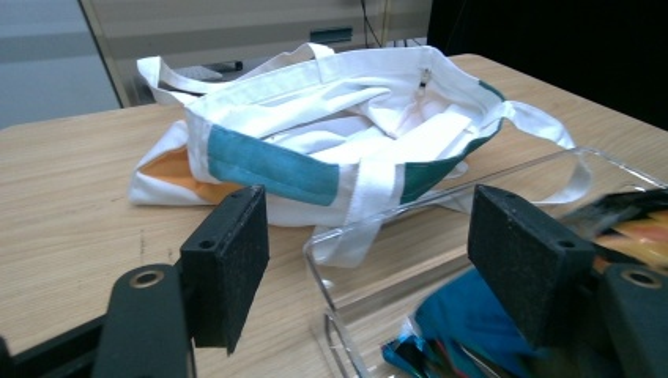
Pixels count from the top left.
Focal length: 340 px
pixel (410, 262) distance from lens - 11.0 inches
pixel (205, 128) depth (from camera) - 9.3 inches
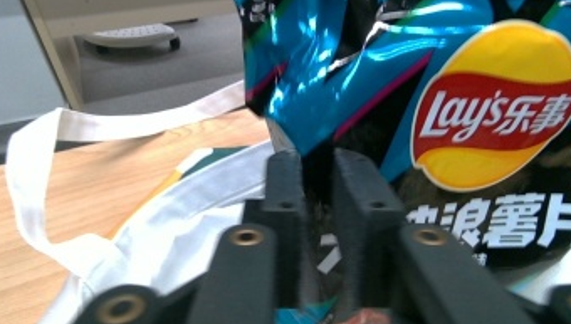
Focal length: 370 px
pixel (289, 177) distance from lens - 3.6 inches
pixel (49, 64) depth (from camera) - 44.6 inches
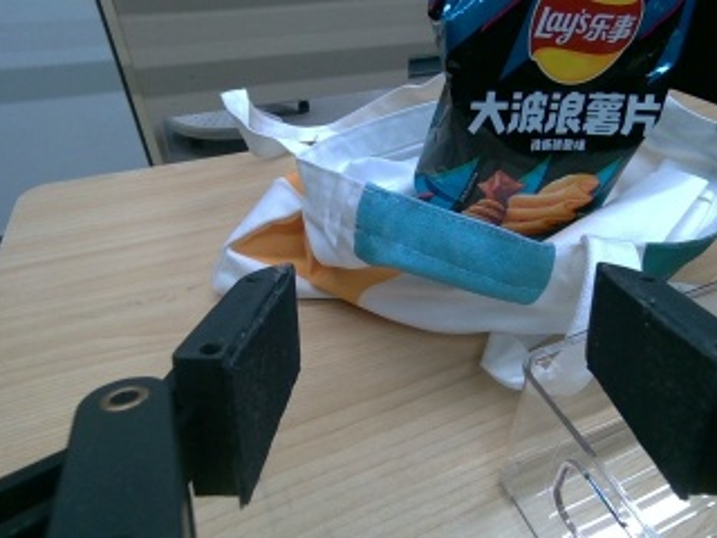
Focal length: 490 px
pixel (142, 370) distance from lens - 11.2 inches
pixel (691, 202) depth (from camera) - 11.2 inches
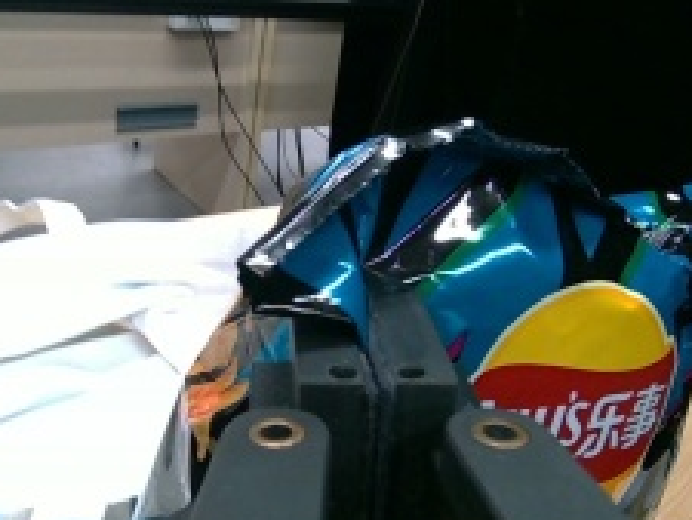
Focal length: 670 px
pixel (625, 330) distance from lens - 5.3 inches
pixel (50, 275) depth (from camera) - 16.0 inches
